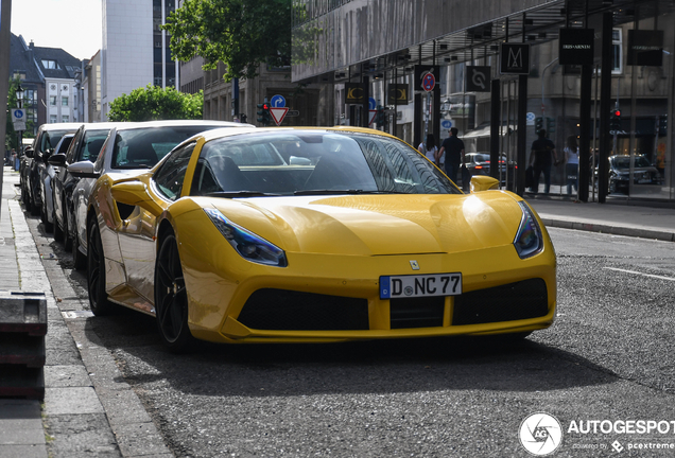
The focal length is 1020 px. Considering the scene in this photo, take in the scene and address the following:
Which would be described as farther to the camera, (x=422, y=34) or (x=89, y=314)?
(x=422, y=34)

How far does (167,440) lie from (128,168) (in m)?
6.56

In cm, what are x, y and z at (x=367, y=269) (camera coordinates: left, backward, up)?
(-14, -481, -19)

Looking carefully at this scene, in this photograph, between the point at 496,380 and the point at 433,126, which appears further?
the point at 433,126

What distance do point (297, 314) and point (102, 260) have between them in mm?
2552

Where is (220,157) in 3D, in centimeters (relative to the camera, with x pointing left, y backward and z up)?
(68, -596, 42)

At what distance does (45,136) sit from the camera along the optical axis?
1972 centimetres

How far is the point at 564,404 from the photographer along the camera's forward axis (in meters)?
4.05

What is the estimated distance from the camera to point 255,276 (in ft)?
15.7

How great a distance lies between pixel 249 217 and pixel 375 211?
0.67 m

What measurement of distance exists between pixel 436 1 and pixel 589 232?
13.7 m

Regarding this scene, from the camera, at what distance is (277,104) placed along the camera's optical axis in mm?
34156

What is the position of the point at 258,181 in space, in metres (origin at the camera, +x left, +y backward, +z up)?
(0.44, -5.73, 0.27)

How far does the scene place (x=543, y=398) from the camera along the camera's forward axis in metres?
4.17

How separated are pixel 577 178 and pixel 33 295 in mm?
20756

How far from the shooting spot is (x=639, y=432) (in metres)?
3.64

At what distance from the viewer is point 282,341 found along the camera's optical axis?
489cm

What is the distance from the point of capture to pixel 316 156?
6.03m

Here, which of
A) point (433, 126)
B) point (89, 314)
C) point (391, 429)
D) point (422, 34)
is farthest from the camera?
point (433, 126)

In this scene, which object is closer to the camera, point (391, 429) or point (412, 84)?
point (391, 429)

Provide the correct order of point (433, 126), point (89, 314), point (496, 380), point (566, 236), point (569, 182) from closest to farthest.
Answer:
1. point (496, 380)
2. point (89, 314)
3. point (566, 236)
4. point (569, 182)
5. point (433, 126)

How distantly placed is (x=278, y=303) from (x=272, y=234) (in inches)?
13.3

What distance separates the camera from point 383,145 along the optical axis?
632 centimetres
